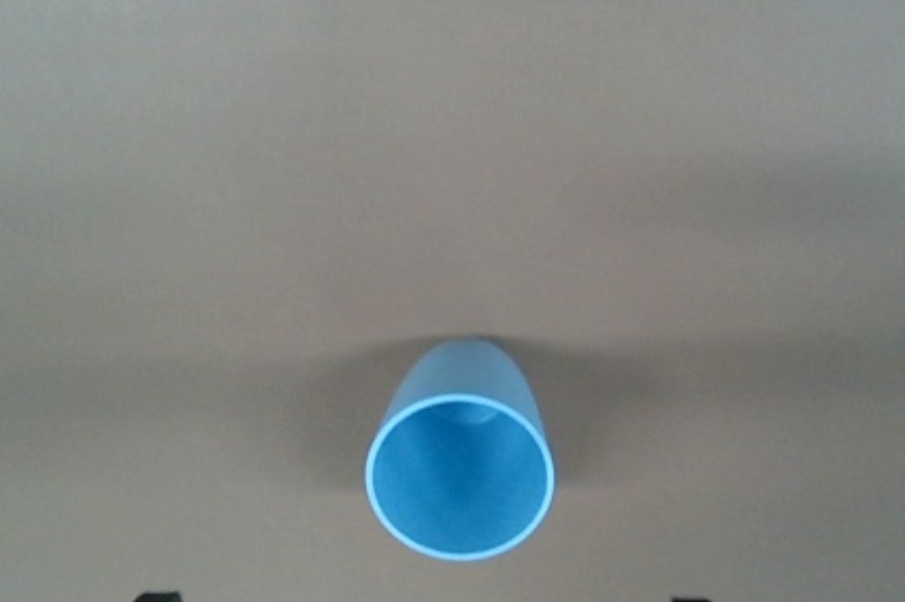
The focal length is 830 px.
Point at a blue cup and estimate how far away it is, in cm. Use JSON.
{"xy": [456, 464], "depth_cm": 41.5}
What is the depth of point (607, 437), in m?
0.453
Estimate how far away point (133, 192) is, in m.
0.409
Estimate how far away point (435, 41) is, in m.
0.385
